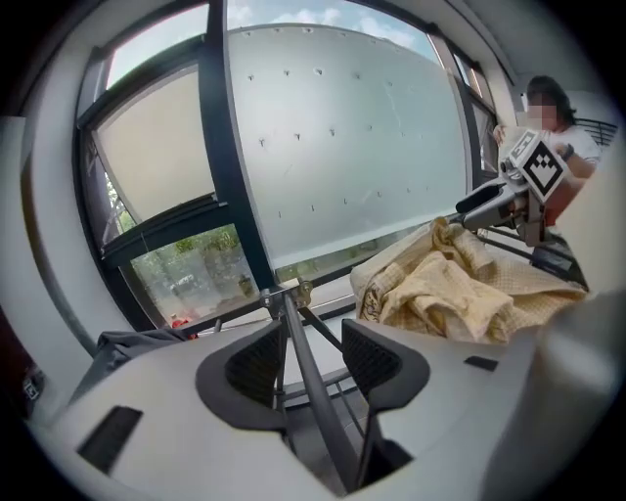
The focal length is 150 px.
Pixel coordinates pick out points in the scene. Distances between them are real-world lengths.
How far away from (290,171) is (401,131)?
2.076 ft

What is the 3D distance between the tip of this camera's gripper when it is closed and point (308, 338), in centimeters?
70.0

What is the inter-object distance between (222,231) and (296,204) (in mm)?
350

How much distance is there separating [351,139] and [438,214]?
789mm

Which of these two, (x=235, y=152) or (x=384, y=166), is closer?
(x=235, y=152)

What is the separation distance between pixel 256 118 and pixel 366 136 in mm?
487

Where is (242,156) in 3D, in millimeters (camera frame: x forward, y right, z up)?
(471, -265, 355)

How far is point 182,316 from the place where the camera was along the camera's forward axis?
2.206 ft

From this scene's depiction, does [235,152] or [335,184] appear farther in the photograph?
[335,184]

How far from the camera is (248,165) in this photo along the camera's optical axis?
1.708 feet

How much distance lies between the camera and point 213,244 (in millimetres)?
606

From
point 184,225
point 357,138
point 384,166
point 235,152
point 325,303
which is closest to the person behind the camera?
point 235,152

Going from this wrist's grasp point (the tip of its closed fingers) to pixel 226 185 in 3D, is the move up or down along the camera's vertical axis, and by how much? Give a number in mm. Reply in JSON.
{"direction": "up", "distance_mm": 272}

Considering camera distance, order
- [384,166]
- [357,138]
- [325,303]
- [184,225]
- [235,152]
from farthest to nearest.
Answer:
[325,303]
[384,166]
[357,138]
[184,225]
[235,152]

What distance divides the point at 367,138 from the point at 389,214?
1.329 ft

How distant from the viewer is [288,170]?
562mm

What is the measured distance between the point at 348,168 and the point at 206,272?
0.844 m

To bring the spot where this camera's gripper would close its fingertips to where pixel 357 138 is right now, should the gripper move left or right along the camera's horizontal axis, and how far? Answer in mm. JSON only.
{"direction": "right", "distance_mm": 196}

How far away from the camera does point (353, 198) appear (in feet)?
2.177

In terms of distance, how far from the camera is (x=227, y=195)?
44.9 centimetres

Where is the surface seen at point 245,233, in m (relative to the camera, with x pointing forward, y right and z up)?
(0.505, -0.244, 0.060)

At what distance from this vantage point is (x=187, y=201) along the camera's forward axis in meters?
0.436

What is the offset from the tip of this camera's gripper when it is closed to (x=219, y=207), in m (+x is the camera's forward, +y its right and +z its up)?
(0.365, -0.345, 0.206)

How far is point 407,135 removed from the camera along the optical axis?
59.6 centimetres

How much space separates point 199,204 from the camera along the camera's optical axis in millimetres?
450

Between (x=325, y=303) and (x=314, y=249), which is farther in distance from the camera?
(x=325, y=303)

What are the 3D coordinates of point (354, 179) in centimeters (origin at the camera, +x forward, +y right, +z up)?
(63.3, 19.4, 32.7)
